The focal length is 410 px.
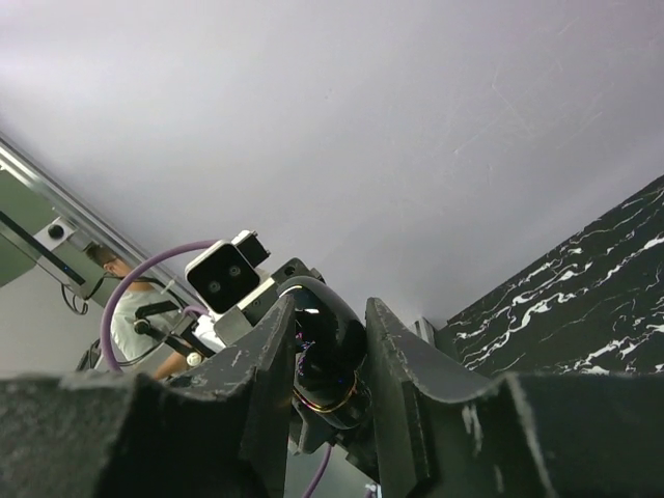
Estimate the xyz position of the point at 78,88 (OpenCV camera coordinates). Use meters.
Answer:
(-0.404, -0.258, 0.630)

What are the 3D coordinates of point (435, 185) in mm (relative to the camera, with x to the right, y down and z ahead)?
(160, -110, 656)

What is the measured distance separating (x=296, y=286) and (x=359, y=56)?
0.517 m

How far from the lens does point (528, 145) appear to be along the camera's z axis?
61.8cm

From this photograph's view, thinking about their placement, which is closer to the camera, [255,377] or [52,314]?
[255,377]

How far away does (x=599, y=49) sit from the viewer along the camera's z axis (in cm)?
55.5

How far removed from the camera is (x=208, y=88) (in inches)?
24.28

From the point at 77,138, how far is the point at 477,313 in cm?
72.0

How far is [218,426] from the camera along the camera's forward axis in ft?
0.162

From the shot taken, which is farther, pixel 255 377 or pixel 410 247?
pixel 410 247

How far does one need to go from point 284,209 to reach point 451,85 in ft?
1.064

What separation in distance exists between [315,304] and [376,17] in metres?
0.538

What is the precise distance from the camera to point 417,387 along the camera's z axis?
6.8 cm

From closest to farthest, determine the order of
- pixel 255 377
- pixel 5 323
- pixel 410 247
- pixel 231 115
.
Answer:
pixel 255 377 → pixel 231 115 → pixel 410 247 → pixel 5 323

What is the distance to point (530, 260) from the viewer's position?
2.165 ft

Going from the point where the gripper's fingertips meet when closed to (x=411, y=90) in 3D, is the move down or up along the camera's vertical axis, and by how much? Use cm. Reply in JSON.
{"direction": "up", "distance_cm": 25.9}

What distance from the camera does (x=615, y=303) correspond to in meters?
0.487

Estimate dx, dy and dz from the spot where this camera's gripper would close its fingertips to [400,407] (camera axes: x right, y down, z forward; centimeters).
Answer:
(1.3, 0.7, -7.9)

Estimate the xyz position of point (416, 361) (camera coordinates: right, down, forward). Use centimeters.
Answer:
(1.7, 2.3, 8.5)

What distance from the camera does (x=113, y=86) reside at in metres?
0.626

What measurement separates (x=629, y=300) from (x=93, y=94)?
2.642 feet

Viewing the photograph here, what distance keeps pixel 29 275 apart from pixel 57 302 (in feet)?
0.660

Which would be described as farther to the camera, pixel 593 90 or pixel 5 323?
pixel 5 323

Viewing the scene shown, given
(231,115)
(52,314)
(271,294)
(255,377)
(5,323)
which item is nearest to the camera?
(255,377)

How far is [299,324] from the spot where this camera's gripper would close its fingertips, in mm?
13

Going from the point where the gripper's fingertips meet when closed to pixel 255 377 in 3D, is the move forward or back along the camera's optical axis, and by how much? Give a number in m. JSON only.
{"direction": "back", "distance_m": 0.072}

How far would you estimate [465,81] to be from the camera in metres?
0.586
